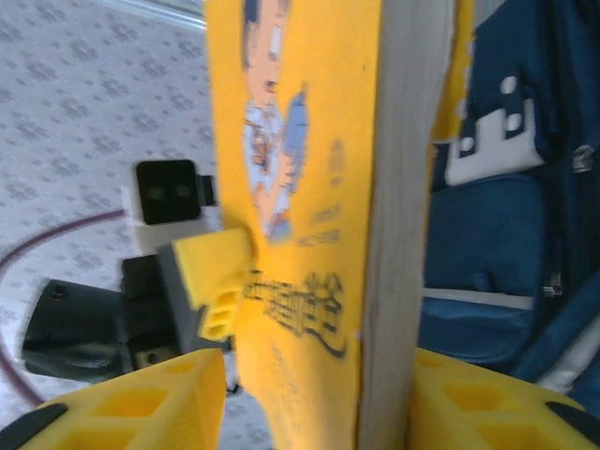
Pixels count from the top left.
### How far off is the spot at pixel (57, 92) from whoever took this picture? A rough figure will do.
28 inches or so.

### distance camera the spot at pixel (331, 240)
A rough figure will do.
Estimated at 3 inches.

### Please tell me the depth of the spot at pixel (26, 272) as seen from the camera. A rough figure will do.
Its depth is about 27 inches.

